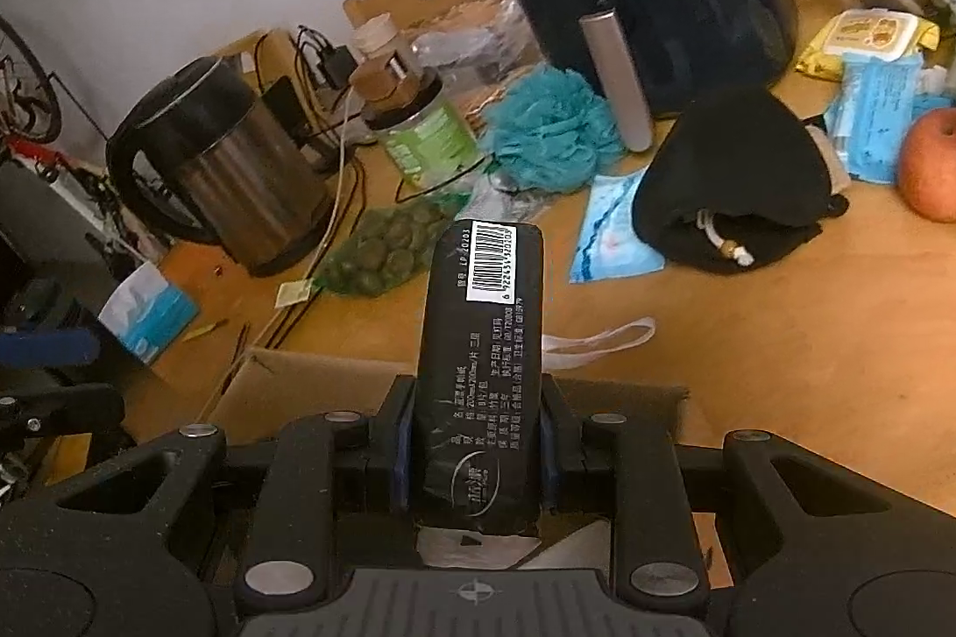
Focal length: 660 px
[request] Planning a pinch grasp on the dark tissue pack: how wide is it in cm?
[reply] Around 2.3 cm
[request] I want the one farther from the camera, the dark tissue pack or the apple.
[reply] The apple
